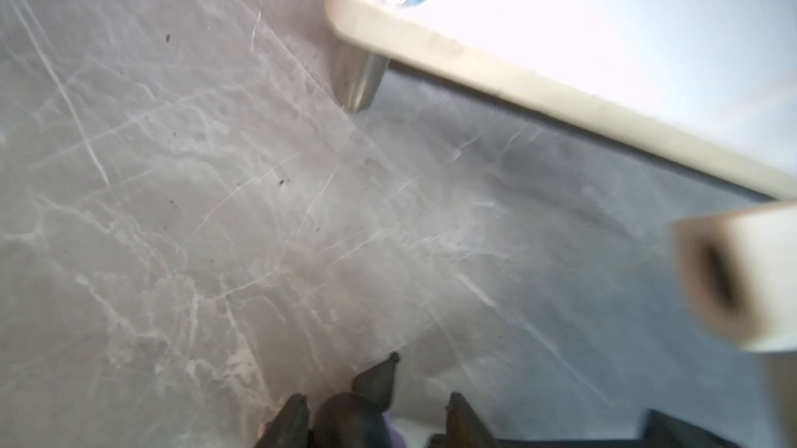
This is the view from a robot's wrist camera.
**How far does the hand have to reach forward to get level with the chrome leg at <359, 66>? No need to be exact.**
Along where the gripper points, the separation between its tips and the chrome leg at <359, 66> is 9 cm.

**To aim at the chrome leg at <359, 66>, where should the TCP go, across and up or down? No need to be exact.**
The end effector points straight at the chrome leg at <359, 66> after shifting 1 cm left and 9 cm up.

